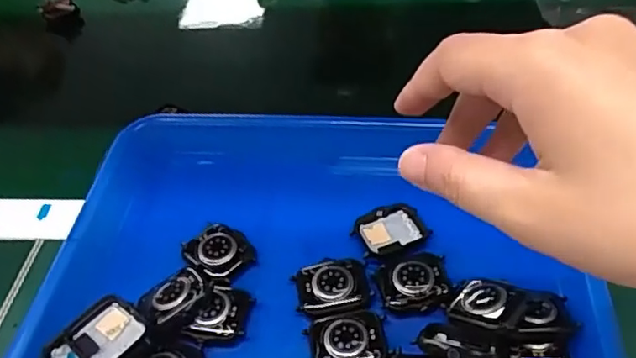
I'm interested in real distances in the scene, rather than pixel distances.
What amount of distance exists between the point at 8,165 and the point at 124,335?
1404mm

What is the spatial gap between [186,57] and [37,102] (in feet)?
1.396

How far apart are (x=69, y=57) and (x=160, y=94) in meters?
0.299

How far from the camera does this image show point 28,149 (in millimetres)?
1558

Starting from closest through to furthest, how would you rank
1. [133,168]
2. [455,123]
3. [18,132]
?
[455,123], [133,168], [18,132]

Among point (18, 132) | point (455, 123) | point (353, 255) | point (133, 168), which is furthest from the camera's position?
point (18, 132)

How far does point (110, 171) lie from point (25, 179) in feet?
4.399

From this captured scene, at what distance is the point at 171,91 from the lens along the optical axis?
1.722 meters

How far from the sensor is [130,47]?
157.1 centimetres

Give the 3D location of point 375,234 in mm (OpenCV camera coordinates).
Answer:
(38, 37, 375)

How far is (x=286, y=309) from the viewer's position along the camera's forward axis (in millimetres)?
341

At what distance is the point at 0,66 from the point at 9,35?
3.12 inches

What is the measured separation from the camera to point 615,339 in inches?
11.52

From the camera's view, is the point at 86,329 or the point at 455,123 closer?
the point at 455,123

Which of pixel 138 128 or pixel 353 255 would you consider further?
pixel 138 128

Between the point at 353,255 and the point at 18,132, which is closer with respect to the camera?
the point at 353,255

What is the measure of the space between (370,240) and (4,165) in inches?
56.25

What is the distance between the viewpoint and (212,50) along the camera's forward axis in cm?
172.6

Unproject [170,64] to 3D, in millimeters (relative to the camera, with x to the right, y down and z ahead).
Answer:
(-429, -332, 1680)

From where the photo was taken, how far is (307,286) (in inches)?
13.55

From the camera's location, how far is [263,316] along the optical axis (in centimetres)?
34.0

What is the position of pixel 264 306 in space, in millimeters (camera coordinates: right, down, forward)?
(-32, 77, 344)

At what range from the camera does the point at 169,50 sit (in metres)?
1.655
